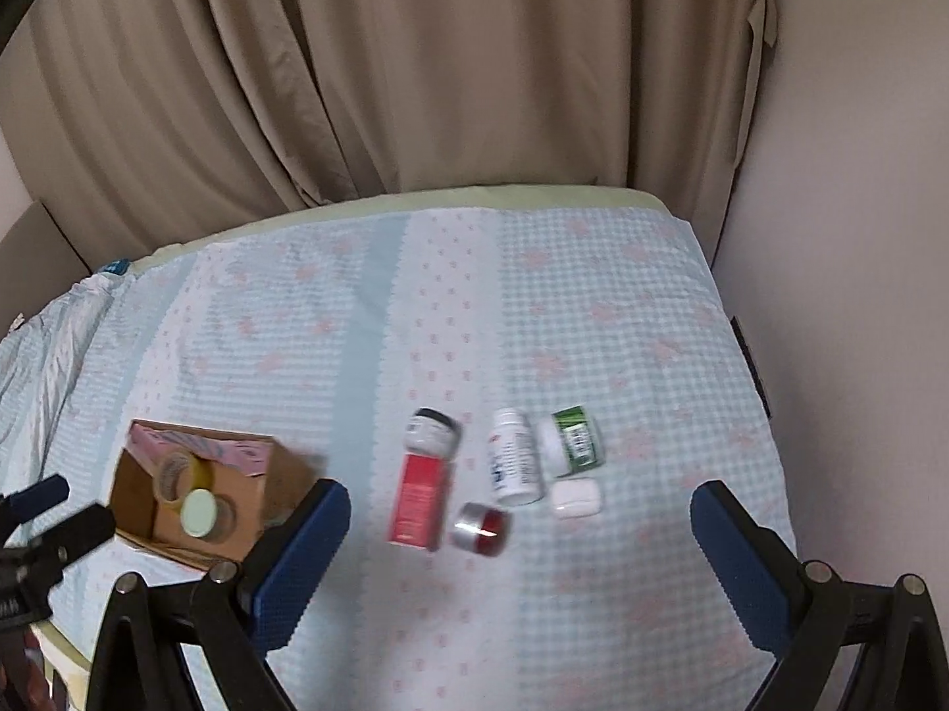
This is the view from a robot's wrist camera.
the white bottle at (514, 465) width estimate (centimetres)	4.9
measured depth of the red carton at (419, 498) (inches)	15.0
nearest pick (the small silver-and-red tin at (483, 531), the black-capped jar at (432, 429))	small silver-and-red tin
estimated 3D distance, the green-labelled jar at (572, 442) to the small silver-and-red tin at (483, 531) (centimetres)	12.2
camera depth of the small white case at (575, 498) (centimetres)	39.7
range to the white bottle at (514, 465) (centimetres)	39.2
